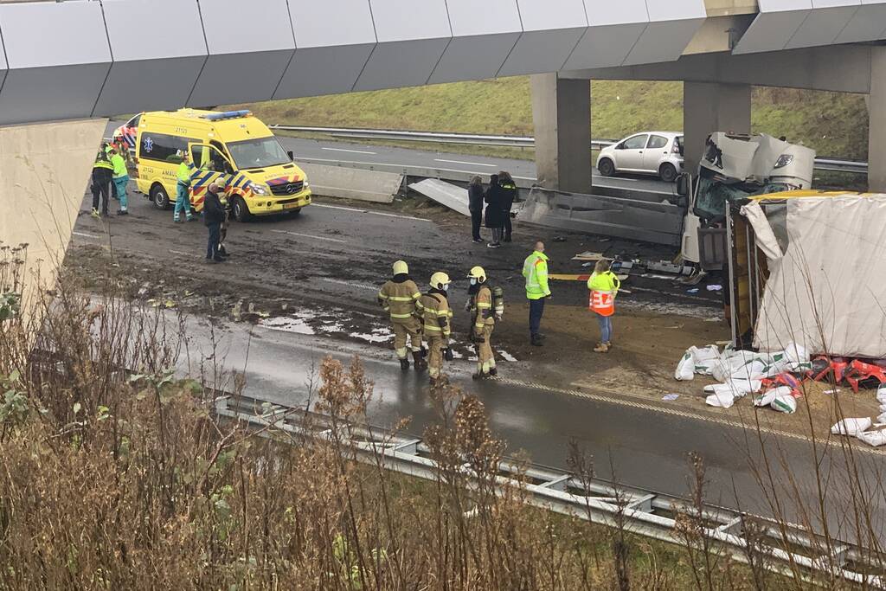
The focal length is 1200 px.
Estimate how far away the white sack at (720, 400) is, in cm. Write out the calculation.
Opposite edges: (705, 400), (735, 400)
Actual size ≈ 34.2 cm
Size in the image = 735 - 705 = 30 px
Distance = focal length × actual size / size in the image = 1200 × 34.2 / 30 = 1368.0 cm
